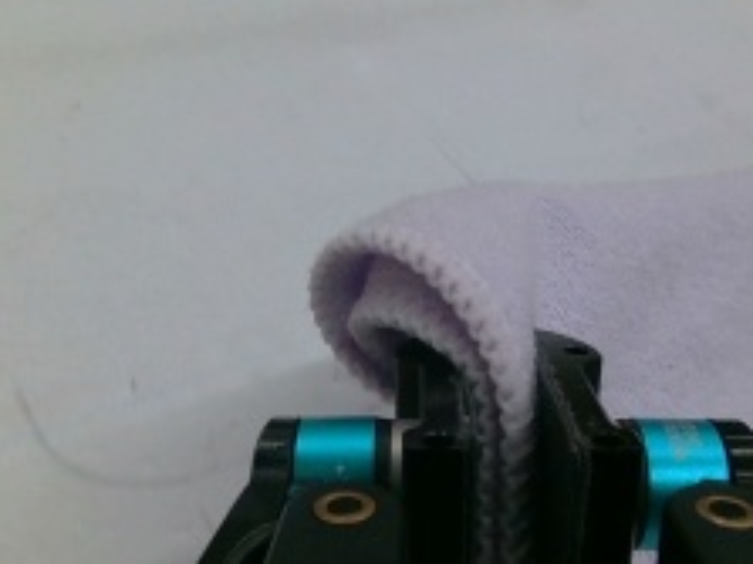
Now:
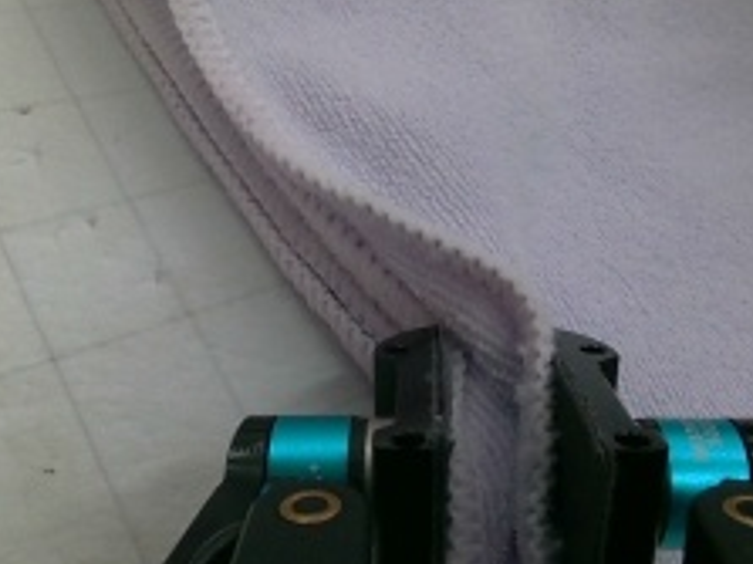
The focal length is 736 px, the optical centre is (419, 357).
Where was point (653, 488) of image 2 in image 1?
on the gripper
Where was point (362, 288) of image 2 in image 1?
out of view
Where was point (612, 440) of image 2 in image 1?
on the gripper
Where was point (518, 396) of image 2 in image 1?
moved
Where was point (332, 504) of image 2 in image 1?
on the gripper
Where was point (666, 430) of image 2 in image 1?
on the gripper
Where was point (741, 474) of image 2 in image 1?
on the gripper
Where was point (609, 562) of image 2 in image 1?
on the gripper
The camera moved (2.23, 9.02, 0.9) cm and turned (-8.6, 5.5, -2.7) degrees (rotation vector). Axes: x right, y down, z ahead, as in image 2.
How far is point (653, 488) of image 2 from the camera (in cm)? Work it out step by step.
Match in image 1: it moves with the camera, so can't triangulate
Depth ≈ 7.3 cm
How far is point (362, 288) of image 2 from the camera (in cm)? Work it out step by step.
Match in image 1: out of view, so can't triangulate
Depth ≈ 10.3 cm
